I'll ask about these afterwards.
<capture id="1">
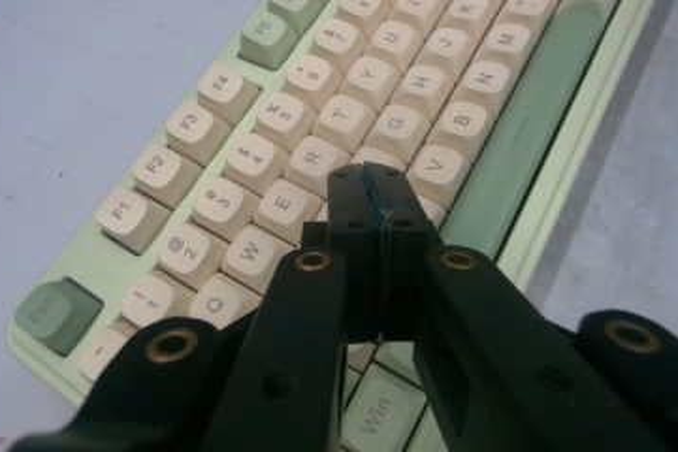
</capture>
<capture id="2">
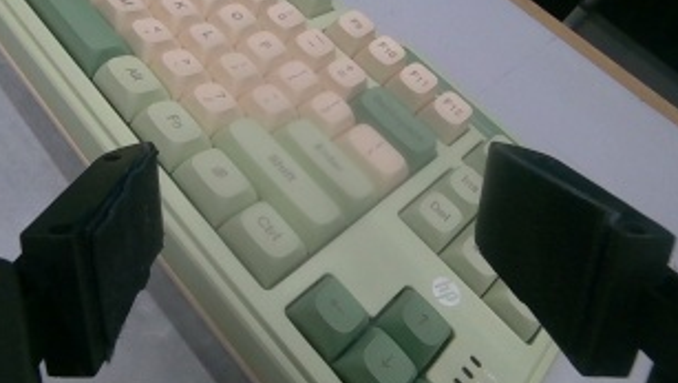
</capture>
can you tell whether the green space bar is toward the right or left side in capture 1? Right
